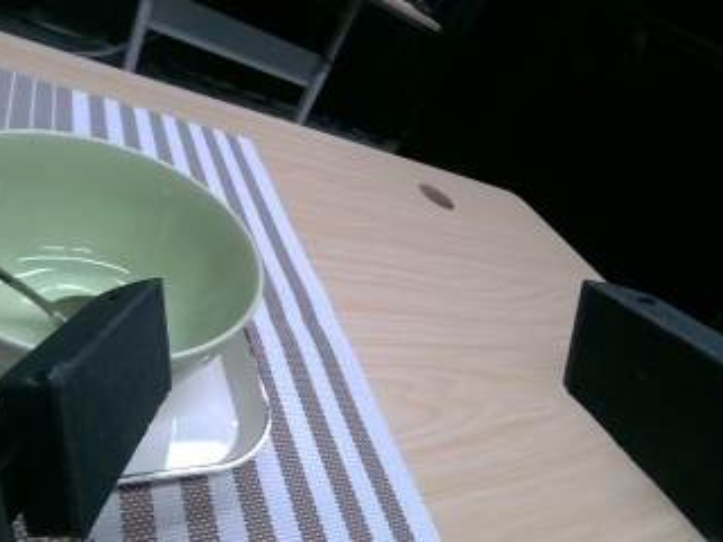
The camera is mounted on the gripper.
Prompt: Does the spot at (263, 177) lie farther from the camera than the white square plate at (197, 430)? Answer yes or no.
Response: yes

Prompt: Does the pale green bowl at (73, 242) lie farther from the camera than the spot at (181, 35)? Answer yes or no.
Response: no

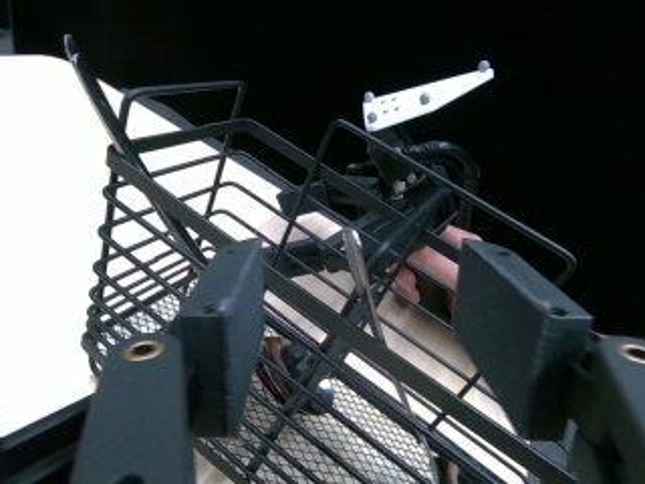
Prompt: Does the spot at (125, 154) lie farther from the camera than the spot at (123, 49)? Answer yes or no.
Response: no

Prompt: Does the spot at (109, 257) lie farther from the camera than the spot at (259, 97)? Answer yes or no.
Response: no

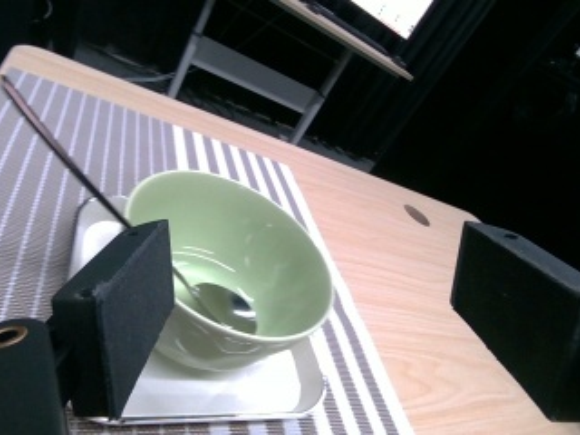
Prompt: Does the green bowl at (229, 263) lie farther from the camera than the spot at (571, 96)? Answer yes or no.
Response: no

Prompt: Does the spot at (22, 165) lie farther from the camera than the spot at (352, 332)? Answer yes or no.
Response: no

